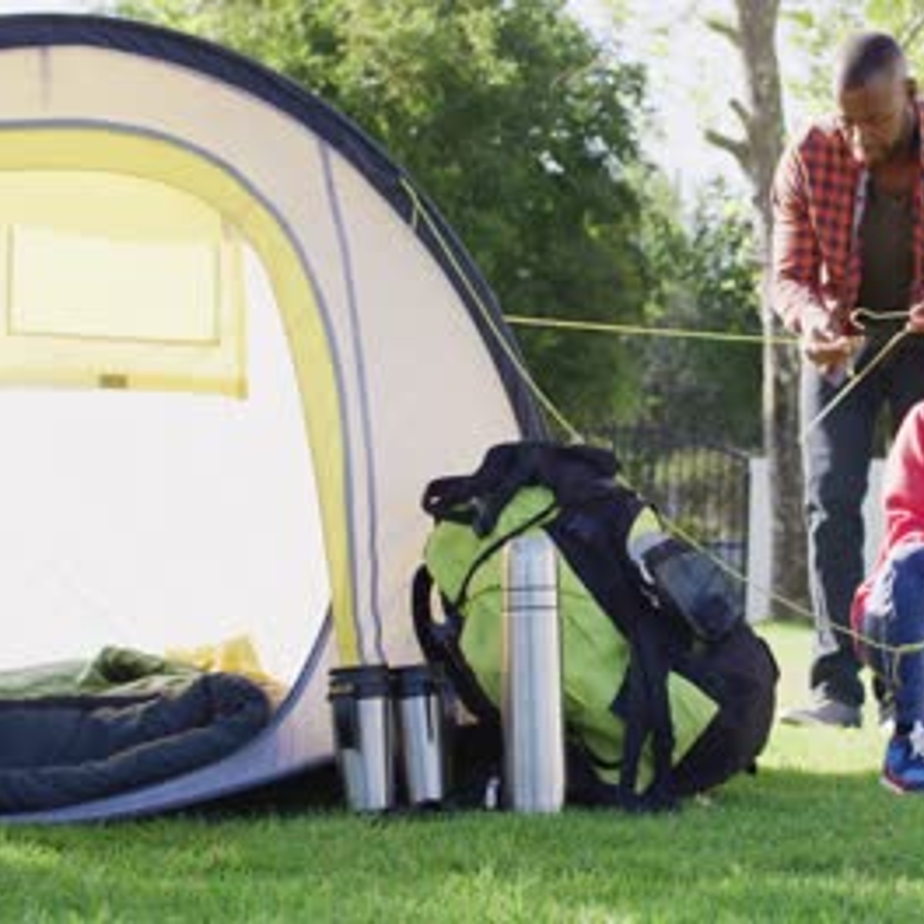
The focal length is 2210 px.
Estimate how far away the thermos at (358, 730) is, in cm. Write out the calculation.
Opposite edges: (358, 665), (368, 812)
True span across the line of sight ≈ 23.8 cm
Apparent span = sqrt((368 - 358)^2 + (812 - 665)^2) = 147 px
Distance from the camera = focal length * true span / apparent span = 2210 * 23.8 / 147 = 357.8 cm
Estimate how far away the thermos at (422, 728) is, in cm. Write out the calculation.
Opposite edges: (415, 664), (428, 807)
True span across the line of sight ≈ 23.3 cm
Apparent span = sqrt((428 - 415)^2 + (807 - 664)^2) = 144 px
Distance from the camera = focal length * true span / apparent span = 2210 * 23.3 / 144 = 357.6 cm
